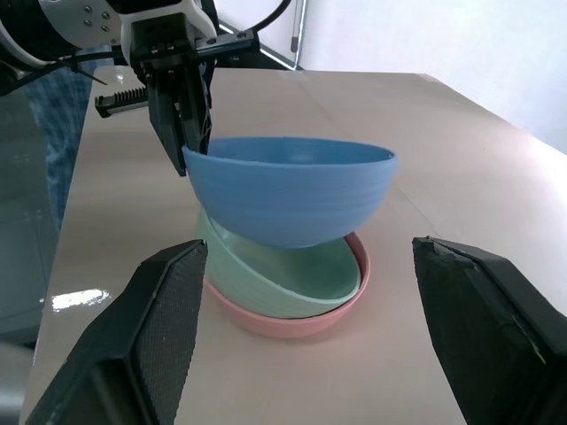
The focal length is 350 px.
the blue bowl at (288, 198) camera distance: 0.176m
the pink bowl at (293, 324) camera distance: 0.230m
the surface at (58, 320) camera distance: 0.255m
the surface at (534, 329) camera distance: 0.058m
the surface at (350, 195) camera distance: 0.183m
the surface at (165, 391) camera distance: 0.067m
